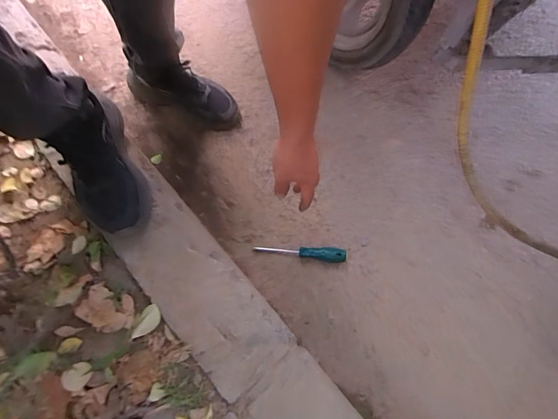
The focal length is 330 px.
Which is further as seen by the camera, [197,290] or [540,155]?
[540,155]

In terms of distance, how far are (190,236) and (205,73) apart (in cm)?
46.8

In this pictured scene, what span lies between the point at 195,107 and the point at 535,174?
0.81m

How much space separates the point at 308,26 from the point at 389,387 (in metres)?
0.62

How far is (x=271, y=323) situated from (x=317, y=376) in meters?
0.11

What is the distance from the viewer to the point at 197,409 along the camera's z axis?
18.61 inches

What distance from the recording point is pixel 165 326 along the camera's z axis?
1.683ft

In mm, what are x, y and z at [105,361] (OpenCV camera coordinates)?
(-259, 227, 490)

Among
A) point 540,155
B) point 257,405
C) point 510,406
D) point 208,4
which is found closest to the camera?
point 257,405

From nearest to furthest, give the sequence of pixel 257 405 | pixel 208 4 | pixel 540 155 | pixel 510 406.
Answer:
pixel 257 405
pixel 510 406
pixel 540 155
pixel 208 4

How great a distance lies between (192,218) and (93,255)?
0.562 feet

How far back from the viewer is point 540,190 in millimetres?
762

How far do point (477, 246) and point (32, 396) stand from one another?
0.84 m

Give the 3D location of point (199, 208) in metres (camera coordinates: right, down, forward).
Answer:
(-0.172, -0.002, 0.708)

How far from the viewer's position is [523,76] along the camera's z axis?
858 millimetres

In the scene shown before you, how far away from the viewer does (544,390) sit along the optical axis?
2.024 ft

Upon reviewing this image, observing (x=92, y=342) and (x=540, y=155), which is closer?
(x=92, y=342)

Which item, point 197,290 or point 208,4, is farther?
point 208,4

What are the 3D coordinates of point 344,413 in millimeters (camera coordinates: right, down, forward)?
(95, 299, 480)

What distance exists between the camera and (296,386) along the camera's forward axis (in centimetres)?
48.5

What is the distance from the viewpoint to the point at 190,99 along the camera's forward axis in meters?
0.73

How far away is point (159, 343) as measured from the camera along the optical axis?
1.646 feet

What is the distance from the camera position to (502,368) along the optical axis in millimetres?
629
